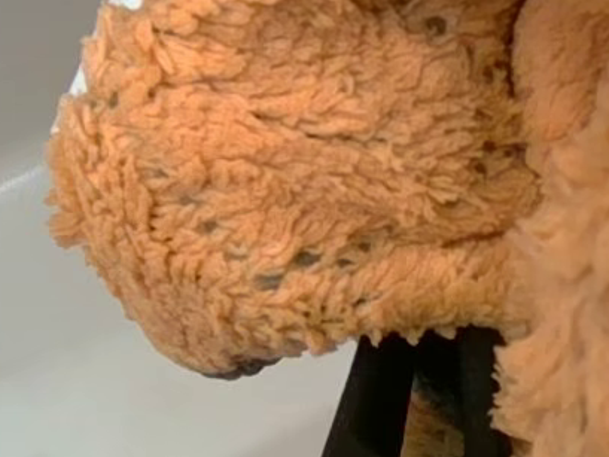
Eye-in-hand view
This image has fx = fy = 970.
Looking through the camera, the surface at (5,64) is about 0.361 meters away.
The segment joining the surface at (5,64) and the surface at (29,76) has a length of 0.009 meters.
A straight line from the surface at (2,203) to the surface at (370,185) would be 0.309 meters long.
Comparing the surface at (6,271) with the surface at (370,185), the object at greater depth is the surface at (6,271).
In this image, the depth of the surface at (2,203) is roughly 0.376 meters.
